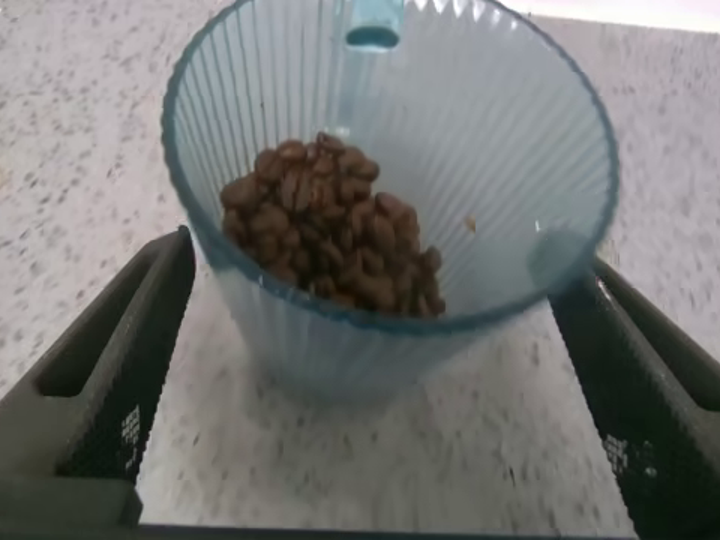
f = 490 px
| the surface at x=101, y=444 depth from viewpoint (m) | 0.07 |
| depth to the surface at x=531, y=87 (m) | 0.11 |
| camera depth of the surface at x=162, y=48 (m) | 0.23 |
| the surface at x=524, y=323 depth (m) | 0.20 |
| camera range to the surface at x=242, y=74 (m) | 0.12 |
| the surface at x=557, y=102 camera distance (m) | 0.11 |
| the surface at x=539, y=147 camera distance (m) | 0.11 |
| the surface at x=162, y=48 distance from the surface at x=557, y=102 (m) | 0.20 |
